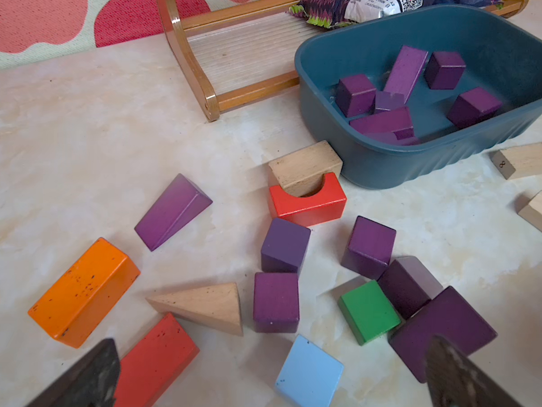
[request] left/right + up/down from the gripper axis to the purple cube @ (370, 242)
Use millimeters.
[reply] right 74 millimeters, then down 49 millimeters
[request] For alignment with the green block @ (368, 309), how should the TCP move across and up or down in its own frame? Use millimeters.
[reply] right 68 millimeters, then down 79 millimeters
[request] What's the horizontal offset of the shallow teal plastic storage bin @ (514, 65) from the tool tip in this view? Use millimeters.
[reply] right 258 millimeters
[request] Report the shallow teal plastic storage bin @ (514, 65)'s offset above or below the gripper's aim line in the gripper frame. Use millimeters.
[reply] up 43 millimeters
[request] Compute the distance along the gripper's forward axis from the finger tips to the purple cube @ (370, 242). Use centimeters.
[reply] 11.3 centimeters
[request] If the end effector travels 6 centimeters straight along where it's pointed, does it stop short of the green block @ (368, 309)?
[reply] yep
